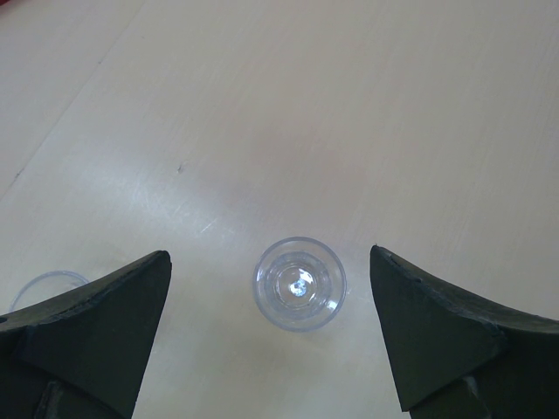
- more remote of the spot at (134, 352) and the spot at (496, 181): the spot at (496, 181)
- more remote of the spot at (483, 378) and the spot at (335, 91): the spot at (335, 91)
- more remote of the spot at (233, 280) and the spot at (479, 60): the spot at (479, 60)
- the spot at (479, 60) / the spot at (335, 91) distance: 15.3 centimetres
